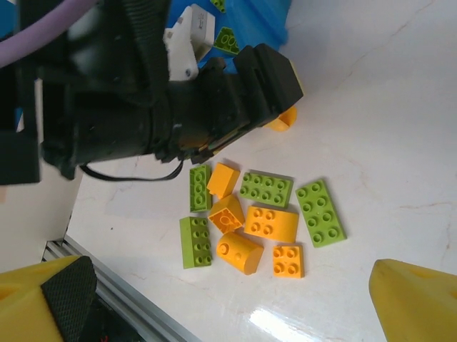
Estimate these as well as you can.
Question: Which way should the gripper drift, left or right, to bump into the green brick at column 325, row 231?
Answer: right

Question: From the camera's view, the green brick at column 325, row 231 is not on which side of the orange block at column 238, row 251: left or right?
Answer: left

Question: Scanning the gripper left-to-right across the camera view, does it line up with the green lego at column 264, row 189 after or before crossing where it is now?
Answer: after

